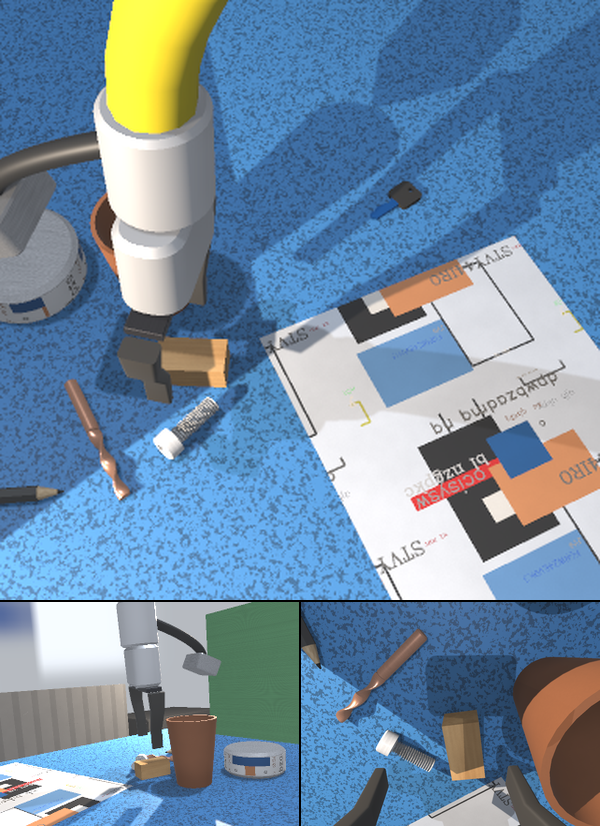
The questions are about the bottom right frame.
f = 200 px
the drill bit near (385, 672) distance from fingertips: 0.081 metres.
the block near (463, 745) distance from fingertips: 0.030 metres.
